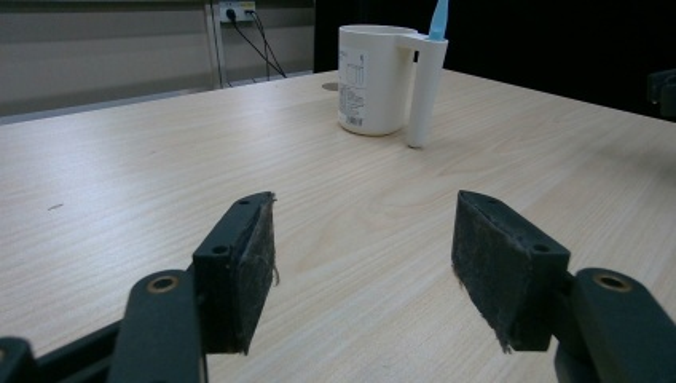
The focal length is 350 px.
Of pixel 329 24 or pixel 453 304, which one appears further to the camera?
pixel 329 24

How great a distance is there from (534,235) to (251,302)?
64 millimetres

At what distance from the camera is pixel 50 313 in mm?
161

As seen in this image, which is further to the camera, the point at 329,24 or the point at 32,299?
the point at 329,24

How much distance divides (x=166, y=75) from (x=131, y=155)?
1.353 m

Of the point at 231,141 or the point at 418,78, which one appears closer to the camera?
the point at 418,78

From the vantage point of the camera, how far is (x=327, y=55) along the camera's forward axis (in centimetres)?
147.6

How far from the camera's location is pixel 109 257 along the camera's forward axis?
0.194 metres

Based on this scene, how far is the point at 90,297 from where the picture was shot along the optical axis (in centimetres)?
17.0

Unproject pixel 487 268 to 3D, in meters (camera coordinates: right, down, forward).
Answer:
(0.035, 0.018, 0.081)

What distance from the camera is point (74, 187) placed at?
252 millimetres

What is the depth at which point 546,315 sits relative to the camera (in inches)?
2.72

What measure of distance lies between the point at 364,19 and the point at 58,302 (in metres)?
1.367

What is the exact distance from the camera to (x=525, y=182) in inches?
11.45

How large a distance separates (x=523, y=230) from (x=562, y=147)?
34.8 centimetres

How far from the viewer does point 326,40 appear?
4.750 feet

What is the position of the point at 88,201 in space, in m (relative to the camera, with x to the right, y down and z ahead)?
(-0.173, 0.007, 0.238)
